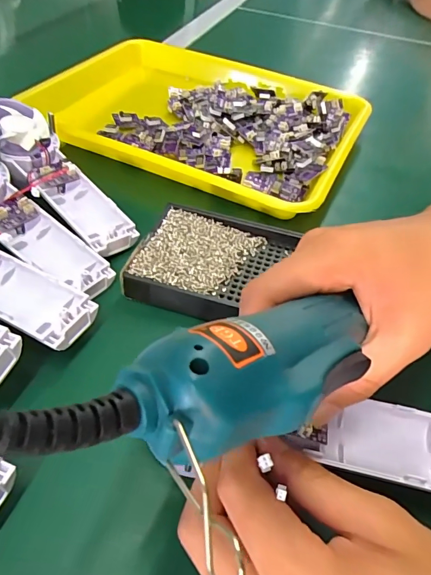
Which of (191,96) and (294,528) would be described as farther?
(191,96)

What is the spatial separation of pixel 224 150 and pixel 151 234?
152mm

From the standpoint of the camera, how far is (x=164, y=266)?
0.940 feet

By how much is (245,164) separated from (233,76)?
0.177 m

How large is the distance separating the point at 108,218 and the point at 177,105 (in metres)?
0.202

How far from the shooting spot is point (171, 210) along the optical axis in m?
0.329

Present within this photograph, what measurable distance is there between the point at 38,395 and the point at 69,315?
0.051 m

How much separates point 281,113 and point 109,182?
20.5 cm

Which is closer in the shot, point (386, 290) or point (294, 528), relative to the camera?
point (294, 528)

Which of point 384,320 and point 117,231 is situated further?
point 117,231

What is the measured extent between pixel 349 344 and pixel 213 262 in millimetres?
152

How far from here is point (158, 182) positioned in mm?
399

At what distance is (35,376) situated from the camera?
9.70 inches

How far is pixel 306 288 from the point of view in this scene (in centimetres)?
18.0

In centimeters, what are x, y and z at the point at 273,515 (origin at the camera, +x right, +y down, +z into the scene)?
(2.1, 8.3, 14.4)

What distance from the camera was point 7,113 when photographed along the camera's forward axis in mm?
352

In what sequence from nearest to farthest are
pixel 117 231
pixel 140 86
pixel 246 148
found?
1. pixel 117 231
2. pixel 246 148
3. pixel 140 86

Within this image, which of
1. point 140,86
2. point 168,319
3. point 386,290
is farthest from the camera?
point 140,86

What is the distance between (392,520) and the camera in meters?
0.154

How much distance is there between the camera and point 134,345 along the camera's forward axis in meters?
0.275

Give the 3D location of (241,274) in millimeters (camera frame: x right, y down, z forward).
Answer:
(19, -10, 299)

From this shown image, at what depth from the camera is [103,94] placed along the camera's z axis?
520 mm

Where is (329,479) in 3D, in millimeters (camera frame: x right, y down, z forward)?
(48, 81, 168)
